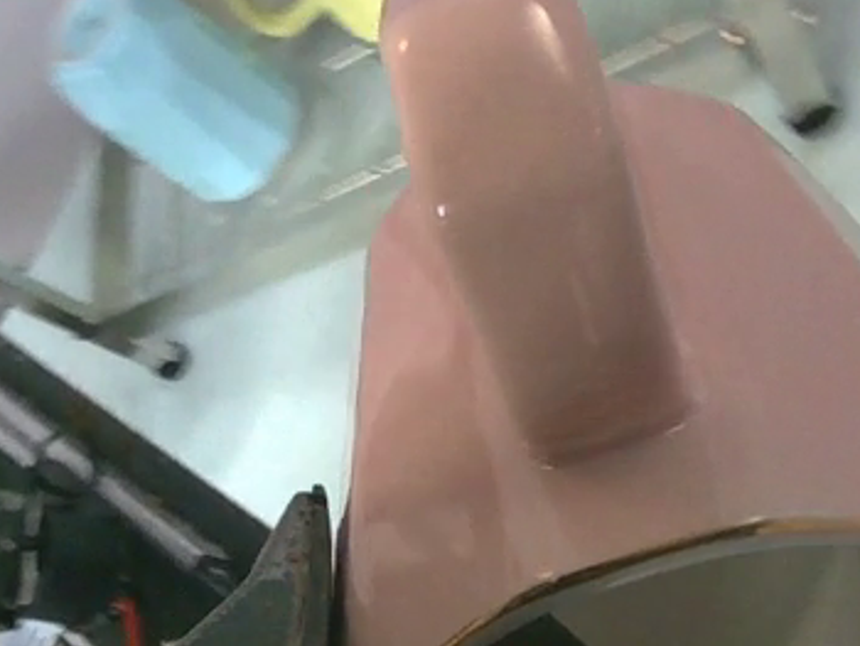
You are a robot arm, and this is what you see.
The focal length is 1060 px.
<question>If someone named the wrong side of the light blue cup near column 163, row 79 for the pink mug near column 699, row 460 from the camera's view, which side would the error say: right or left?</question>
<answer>left</answer>
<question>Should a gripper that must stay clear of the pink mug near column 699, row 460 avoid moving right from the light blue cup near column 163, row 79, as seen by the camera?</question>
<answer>yes</answer>
